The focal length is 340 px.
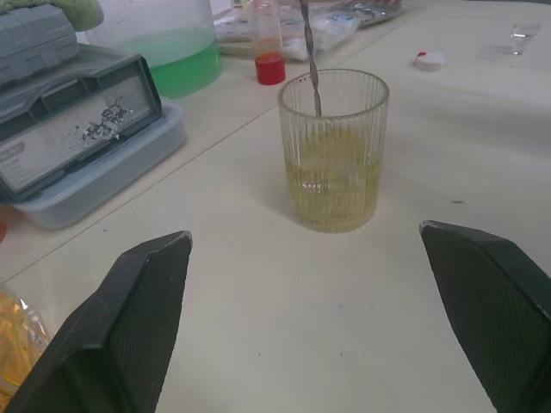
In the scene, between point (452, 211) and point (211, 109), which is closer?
point (452, 211)

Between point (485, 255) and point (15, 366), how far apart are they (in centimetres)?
20.5

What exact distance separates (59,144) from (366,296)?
26.3 centimetres

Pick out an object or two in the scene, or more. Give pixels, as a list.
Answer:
- long thin silver spoon (310, 50)

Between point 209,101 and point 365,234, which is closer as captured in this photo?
point 365,234

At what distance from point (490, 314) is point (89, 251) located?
0.282 m

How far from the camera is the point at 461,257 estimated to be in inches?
3.13

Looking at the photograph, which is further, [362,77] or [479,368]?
[362,77]

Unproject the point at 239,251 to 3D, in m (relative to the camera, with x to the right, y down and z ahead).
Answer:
(-0.025, 0.034, 0.249)

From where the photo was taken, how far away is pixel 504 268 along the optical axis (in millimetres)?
66

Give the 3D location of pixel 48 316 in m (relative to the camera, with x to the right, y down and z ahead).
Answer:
(-0.155, 0.076, 0.231)

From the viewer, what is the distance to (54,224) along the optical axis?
27.5 centimetres

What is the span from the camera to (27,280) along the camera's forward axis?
0.260 metres

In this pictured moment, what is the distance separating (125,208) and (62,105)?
97 mm

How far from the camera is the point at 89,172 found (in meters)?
0.286

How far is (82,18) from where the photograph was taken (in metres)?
0.317

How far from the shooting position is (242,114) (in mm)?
402

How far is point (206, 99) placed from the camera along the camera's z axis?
440 mm
